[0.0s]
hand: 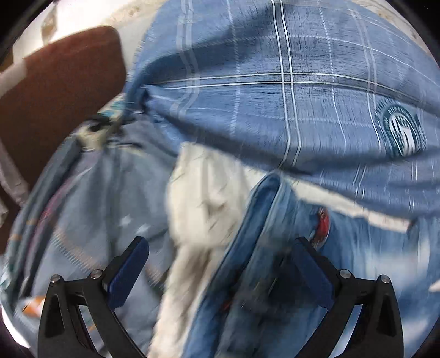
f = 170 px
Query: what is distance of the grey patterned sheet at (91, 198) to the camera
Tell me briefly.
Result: Looks like 19.9cm.
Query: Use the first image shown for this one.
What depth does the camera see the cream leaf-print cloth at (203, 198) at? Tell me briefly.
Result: 19.5cm from the camera.
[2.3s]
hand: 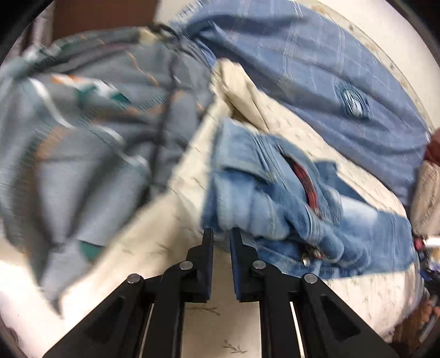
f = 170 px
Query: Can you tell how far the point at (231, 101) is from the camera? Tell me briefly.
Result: About 27.8cm from the camera.
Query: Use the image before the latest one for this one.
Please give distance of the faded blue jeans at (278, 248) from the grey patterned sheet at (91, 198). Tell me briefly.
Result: Straight line: 27.8cm.
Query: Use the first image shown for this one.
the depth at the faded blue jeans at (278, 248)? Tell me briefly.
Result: 20.5cm from the camera.
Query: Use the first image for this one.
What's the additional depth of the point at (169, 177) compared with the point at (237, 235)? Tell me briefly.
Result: My estimate is 5.5cm.
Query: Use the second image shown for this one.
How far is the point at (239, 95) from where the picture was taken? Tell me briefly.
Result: It's about 26.0cm away.
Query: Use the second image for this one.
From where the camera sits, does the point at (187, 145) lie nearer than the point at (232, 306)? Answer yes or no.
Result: No
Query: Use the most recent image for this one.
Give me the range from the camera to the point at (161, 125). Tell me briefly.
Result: About 17.7cm from the camera.
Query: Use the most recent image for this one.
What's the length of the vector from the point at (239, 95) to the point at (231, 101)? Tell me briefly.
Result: roughly 2.3cm
